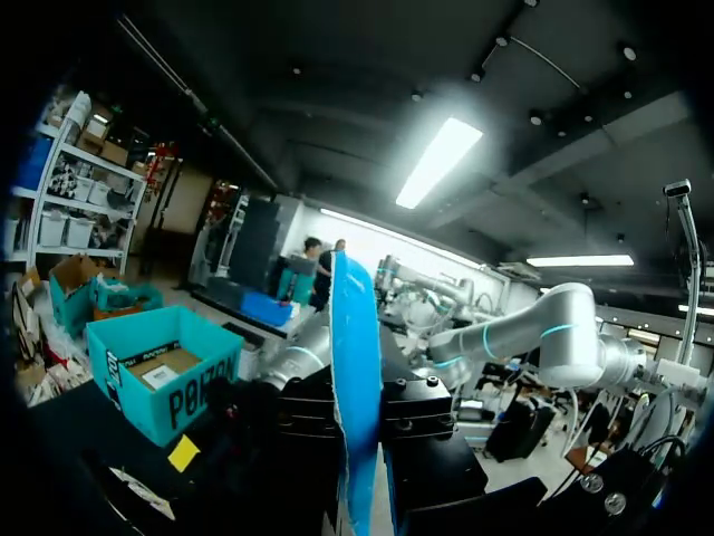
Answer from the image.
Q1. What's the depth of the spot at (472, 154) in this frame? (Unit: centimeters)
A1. The range from the camera to the spot at (472, 154) is 221.6 cm.

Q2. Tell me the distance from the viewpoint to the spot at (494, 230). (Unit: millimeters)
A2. The spot at (494, 230) is at a depth of 3652 mm.

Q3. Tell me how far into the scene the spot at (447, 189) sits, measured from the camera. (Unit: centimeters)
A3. The distance between the lens and the spot at (447, 189) is 311.6 cm.

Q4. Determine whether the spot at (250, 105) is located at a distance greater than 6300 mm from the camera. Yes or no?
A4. no

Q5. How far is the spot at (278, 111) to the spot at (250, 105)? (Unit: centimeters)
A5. From the spot at (278, 111) to the spot at (250, 105) it is 51.1 cm.

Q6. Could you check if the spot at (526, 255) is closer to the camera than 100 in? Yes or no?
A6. no

